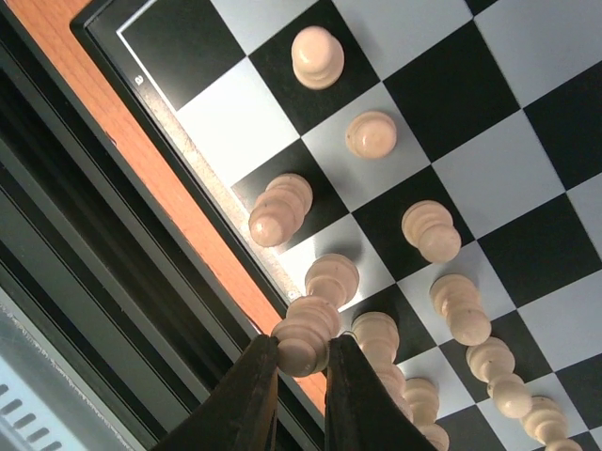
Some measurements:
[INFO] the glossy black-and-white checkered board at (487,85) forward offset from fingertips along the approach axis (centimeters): 5.2
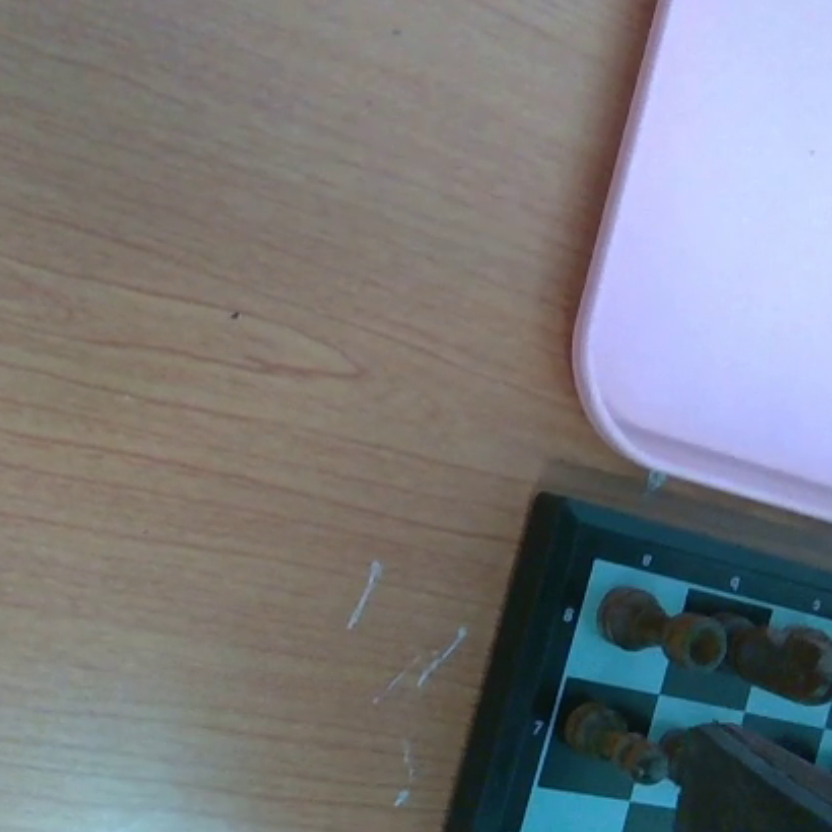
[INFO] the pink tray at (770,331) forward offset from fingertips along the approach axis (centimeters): 16.7
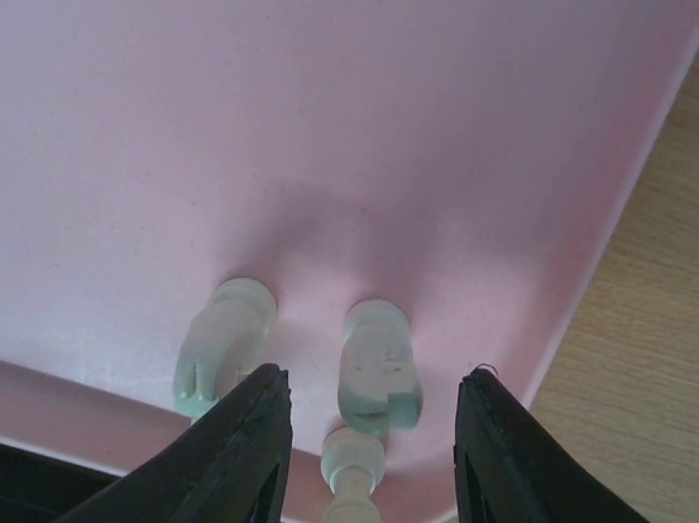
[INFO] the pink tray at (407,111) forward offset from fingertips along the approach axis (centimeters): 4.2
